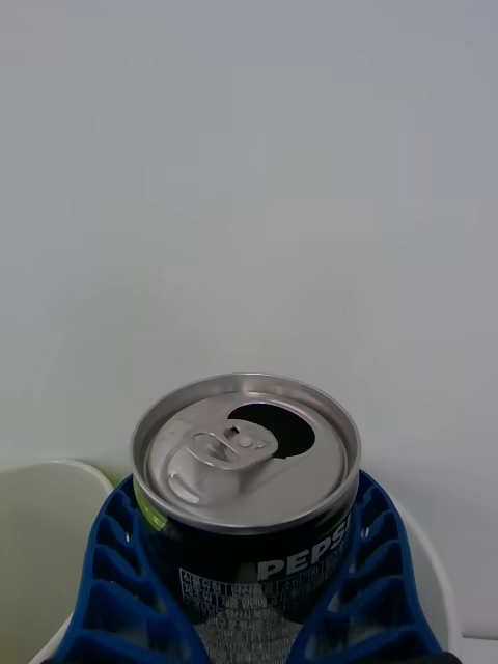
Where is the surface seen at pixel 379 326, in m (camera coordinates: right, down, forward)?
(0.087, -0.006, 0.263)

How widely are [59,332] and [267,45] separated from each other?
0.234 meters

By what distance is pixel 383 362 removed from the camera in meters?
0.272

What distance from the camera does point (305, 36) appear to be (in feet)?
0.705

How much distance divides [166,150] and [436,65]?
15.3cm

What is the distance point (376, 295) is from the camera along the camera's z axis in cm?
25.6

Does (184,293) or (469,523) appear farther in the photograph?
(469,523)

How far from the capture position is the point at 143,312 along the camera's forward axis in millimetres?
288

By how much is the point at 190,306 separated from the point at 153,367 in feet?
0.195

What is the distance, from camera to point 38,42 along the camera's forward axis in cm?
23.6

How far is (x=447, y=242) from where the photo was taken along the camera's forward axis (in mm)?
236

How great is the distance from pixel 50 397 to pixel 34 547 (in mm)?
155

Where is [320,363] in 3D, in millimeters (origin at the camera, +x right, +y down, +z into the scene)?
(52, 20, 281)

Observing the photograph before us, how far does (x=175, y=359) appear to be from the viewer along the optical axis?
0.299 meters

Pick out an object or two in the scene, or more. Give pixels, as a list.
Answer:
- opened Pepsi can (247, 488)

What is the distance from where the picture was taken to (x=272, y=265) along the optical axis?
26.0 cm

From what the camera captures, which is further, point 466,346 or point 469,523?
point 469,523

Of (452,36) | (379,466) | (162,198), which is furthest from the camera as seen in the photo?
(379,466)
